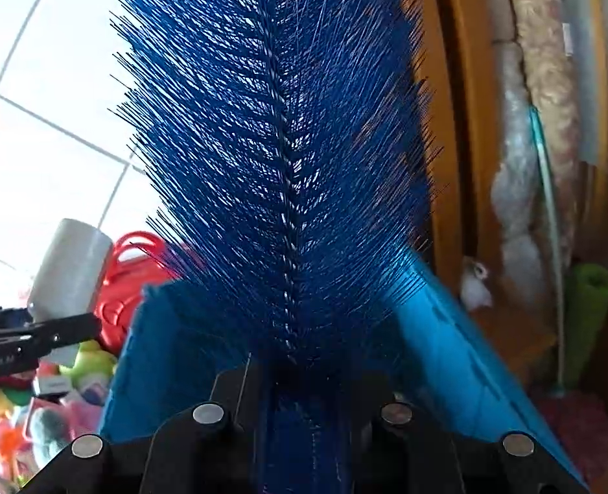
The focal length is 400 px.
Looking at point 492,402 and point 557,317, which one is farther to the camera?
point 557,317

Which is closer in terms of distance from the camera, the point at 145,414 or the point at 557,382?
the point at 145,414

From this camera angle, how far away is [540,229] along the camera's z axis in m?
1.08

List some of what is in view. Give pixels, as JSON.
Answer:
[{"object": "blue brush", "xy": [271, 81]}]

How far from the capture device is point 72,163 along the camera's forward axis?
33.77 inches

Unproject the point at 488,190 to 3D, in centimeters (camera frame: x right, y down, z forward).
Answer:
(50.0, -15.0, 99.6)

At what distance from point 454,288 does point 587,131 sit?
69.5 cm

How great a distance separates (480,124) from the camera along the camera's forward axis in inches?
35.88

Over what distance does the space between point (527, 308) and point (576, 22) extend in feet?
3.07

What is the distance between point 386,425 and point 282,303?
0.123 ft

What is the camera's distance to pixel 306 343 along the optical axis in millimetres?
98

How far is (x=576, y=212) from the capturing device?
1.07 m

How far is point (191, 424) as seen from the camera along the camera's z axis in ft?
0.24

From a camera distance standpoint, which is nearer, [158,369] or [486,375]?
[486,375]

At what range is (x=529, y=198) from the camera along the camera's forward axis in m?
1.02

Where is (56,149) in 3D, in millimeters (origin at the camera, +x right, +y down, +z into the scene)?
(-614, -236, 834)

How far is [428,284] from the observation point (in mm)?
465
